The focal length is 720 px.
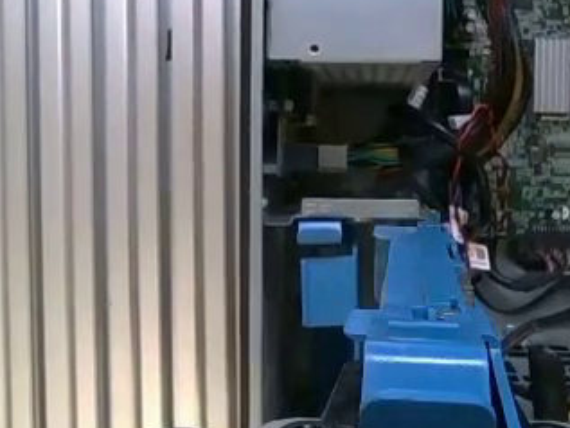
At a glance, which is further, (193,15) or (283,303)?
(193,15)

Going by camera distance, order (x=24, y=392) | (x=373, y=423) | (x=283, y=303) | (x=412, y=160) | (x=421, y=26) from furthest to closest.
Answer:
(x=24, y=392) > (x=412, y=160) > (x=283, y=303) > (x=421, y=26) > (x=373, y=423)

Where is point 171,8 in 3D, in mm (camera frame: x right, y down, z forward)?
(-66, -121, 421)

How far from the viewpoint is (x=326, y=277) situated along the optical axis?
26.8 centimetres

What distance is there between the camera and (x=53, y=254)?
0.439 m

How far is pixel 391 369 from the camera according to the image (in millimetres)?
110

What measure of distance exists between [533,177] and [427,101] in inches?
2.91

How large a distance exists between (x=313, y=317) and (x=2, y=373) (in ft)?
0.857

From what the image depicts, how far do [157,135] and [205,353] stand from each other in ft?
0.435

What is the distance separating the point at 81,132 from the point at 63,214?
50mm

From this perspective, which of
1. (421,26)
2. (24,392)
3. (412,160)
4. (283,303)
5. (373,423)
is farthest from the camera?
(24,392)

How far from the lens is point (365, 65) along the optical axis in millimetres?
262

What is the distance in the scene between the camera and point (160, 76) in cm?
42.5

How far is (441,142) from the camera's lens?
33.9 centimetres

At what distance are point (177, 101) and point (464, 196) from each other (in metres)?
0.181

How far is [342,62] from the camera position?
0.251m

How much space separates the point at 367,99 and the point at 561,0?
4.76 inches

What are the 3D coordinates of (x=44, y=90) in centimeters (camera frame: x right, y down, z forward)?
(-14.0, -7.3, 43.0)

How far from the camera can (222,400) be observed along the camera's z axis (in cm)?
43.9

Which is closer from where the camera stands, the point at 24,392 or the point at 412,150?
the point at 412,150

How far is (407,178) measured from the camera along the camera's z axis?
342 mm

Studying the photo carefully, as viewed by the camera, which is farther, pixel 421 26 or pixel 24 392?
pixel 24 392

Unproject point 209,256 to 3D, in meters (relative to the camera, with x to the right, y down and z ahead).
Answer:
(-0.044, 0.025, 0.433)
